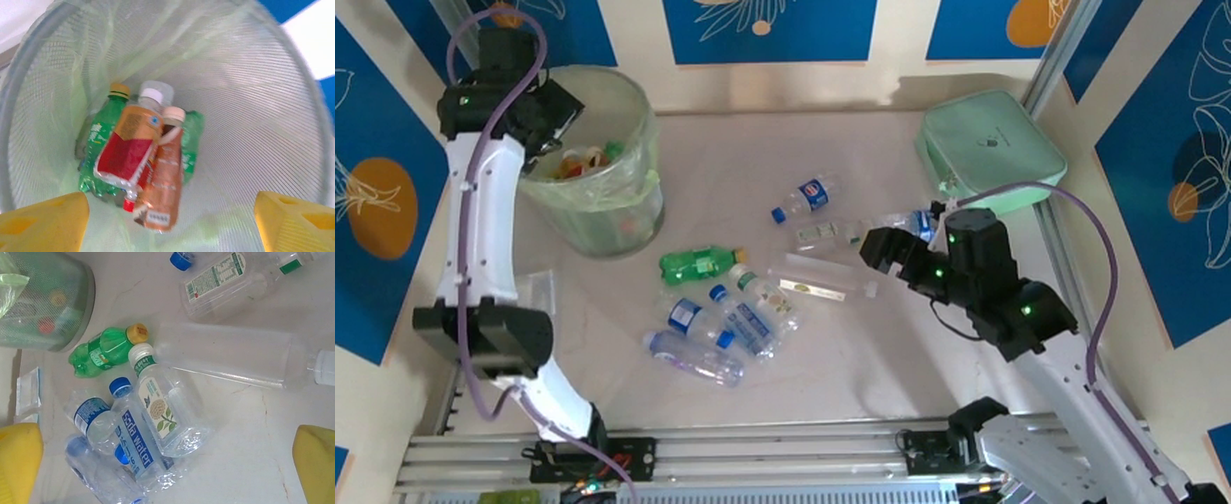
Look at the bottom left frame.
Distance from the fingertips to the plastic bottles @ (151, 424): 24.8 centimeters.
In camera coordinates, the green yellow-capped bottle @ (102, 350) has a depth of 42.5 centimeters.
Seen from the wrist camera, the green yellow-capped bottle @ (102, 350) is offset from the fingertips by 9.7 centimeters left.
